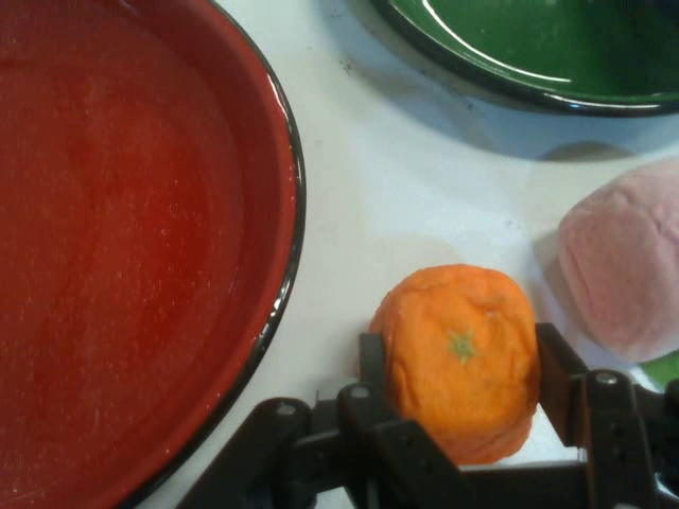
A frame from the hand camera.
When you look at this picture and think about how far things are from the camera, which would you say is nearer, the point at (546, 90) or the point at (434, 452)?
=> the point at (434, 452)
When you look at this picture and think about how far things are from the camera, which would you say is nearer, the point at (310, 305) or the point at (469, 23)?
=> the point at (310, 305)
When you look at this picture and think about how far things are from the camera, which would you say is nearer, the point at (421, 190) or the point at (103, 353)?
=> the point at (103, 353)
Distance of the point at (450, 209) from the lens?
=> 26.4 cm
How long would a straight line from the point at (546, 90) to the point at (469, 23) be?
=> 6.1 cm
